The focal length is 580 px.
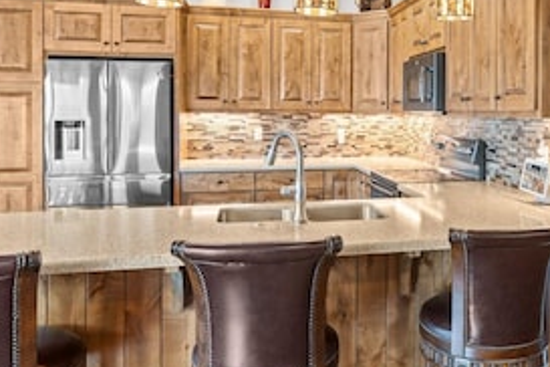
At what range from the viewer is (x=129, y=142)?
4945mm

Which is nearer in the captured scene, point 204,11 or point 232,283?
point 232,283

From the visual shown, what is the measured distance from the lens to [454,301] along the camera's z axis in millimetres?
2052

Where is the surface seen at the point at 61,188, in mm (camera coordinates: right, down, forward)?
(-1605, 4, 4984)

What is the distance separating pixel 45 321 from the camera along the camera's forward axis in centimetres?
252

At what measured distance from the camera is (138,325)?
2524mm

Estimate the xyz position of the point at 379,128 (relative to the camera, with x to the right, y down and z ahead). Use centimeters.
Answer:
(111, -58, 592)

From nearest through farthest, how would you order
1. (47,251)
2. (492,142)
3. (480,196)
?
1. (47,251)
2. (480,196)
3. (492,142)

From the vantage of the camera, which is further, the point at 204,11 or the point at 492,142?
the point at 204,11

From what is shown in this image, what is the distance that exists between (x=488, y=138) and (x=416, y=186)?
0.79 metres

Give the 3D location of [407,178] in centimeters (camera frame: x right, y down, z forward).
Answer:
(101, -4, 425)

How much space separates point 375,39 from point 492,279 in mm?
3644

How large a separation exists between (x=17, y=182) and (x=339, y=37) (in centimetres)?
294

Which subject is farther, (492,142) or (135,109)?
(135,109)

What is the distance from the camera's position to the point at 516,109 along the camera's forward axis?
110 inches

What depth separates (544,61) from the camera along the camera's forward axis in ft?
8.41

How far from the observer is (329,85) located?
216 inches

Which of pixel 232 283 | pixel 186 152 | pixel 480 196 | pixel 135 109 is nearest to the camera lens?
pixel 232 283

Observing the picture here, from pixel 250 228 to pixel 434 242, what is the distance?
2.43 ft

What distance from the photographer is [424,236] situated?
219 cm

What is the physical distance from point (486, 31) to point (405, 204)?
44.0 inches

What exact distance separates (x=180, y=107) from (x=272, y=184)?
102 centimetres

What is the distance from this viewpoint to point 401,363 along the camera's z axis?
262 cm
